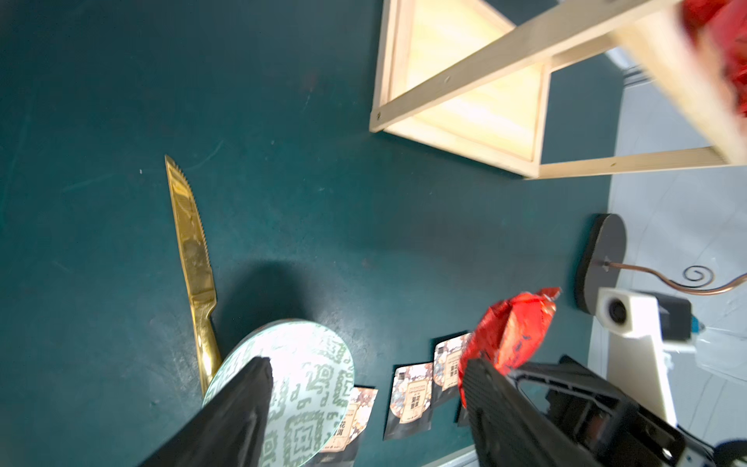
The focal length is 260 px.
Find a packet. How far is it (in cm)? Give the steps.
Pixel: (513, 330)
Endpoints: (485, 313), (523, 363)
Size in the image = √((523 − 485)² + (363 − 313)²) = 63 px
Real size ≈ 4.1 cm
Depth = focal length × real size ÷ size in the image = 260 × 4.1 ÷ 63 = 16.9 cm
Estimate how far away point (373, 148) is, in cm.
29.3
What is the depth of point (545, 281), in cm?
49.3
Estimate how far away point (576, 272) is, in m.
0.550
